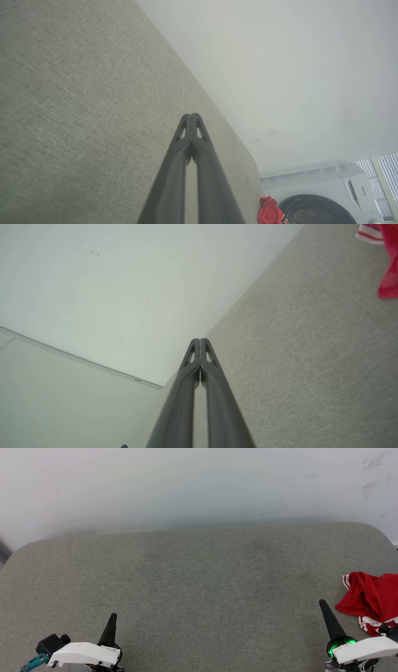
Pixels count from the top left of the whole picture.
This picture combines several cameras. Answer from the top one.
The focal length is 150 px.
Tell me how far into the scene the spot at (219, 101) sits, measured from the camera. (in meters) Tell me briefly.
The range from the camera to the spot at (219, 101) is 0.761 meters.
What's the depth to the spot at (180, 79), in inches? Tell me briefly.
Looking through the camera, the spot at (180, 79) is about 14.1 inches away.
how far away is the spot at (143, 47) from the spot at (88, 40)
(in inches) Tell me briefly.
The Euclidean distance from the spot at (88, 40) to the spot at (143, 47) measures 4.1 inches.
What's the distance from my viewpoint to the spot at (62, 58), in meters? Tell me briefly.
The spot at (62, 58) appears at a camera distance of 0.155 meters.
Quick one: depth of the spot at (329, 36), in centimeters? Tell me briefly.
The spot at (329, 36) is at a depth of 53.9 centimeters.
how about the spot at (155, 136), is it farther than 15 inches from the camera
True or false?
false
